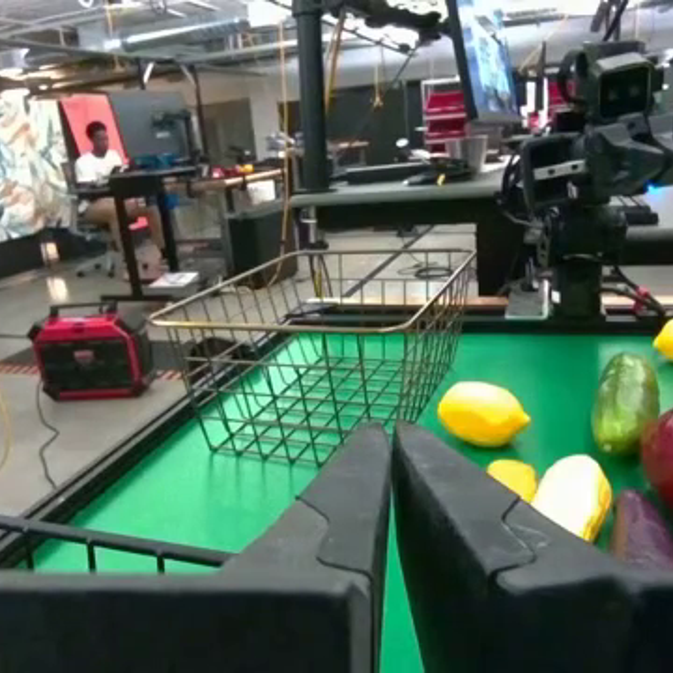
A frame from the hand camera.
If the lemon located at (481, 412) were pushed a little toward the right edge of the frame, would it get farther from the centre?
Yes.
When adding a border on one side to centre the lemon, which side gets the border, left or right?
Right.
